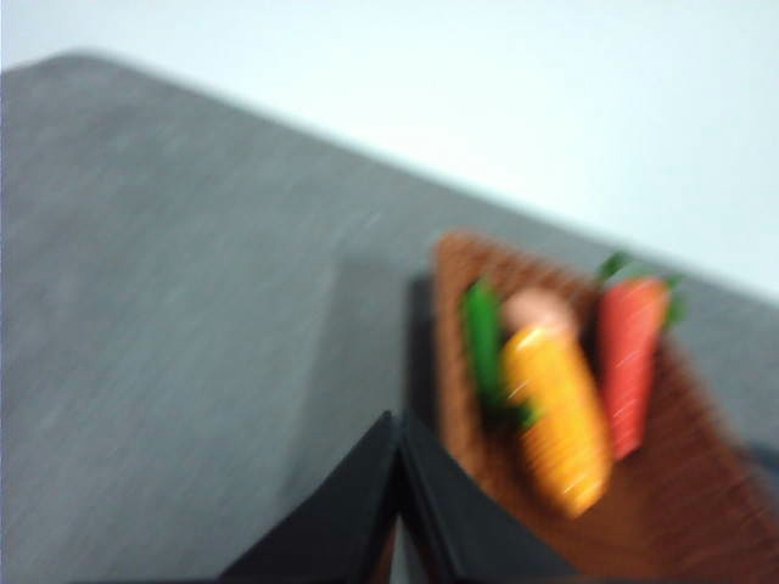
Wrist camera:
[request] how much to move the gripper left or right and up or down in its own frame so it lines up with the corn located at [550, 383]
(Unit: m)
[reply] right: 0.090 metres and down: 0.096 metres
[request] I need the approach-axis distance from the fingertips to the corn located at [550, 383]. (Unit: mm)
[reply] around 186 millimetres
